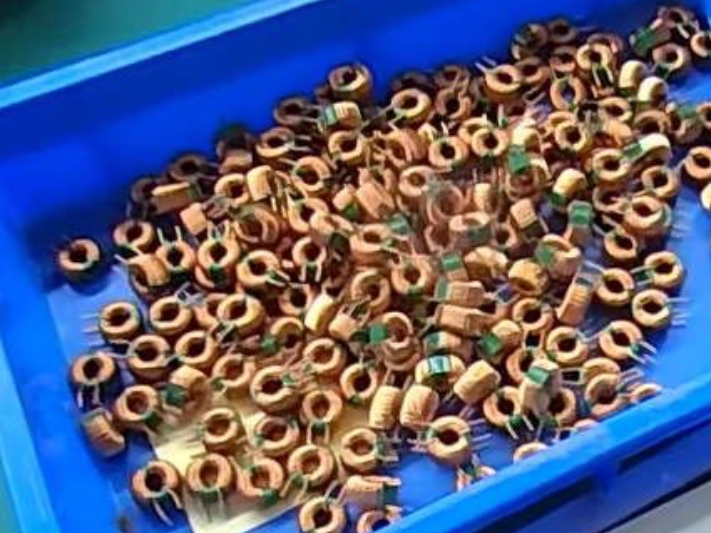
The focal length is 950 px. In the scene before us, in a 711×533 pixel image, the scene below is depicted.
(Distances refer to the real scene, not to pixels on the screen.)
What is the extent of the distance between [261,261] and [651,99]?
22.9cm

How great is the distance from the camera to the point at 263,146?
0.513 metres

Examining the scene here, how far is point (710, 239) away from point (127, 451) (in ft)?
1.002

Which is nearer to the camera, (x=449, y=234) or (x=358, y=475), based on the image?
(x=358, y=475)

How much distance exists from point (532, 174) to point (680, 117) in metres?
0.091

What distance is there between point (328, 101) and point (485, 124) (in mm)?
85

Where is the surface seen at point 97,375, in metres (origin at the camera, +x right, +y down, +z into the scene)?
(-0.119, 0.052, 0.470)

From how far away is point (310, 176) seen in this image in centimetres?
50.0

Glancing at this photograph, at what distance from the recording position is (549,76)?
0.532 metres

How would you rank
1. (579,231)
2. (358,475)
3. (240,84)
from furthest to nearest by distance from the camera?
(240,84) → (579,231) → (358,475)

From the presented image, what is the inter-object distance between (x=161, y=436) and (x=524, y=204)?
0.211 m

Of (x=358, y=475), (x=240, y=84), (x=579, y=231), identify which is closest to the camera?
(x=358, y=475)

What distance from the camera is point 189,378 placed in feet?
1.510

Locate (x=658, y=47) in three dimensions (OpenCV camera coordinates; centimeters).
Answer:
(17.3, -12.5, 53.4)

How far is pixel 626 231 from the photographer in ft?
1.549

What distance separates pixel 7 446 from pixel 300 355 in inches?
5.26

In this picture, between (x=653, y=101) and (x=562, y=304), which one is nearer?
(x=562, y=304)

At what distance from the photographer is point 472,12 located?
52.6cm

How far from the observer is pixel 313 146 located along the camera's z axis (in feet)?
1.681

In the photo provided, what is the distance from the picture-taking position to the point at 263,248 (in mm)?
486

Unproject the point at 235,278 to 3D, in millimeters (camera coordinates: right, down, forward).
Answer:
(-57, 7, 480)

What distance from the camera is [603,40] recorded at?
0.530m

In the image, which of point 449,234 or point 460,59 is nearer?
point 449,234
